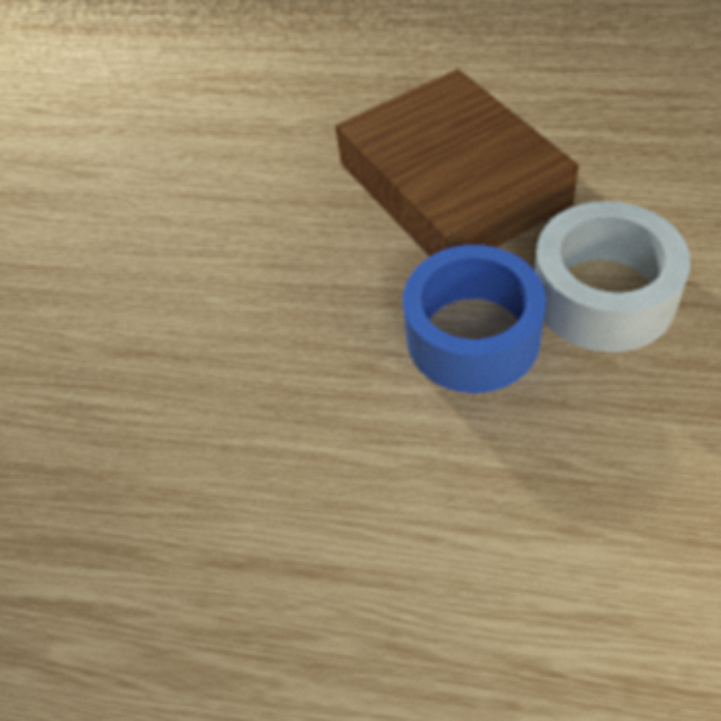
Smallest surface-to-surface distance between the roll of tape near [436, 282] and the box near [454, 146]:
0.6 inches
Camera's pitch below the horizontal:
54 deg
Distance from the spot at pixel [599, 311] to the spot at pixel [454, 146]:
8.1 inches
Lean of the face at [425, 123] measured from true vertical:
90 deg
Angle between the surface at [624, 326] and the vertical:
0 deg
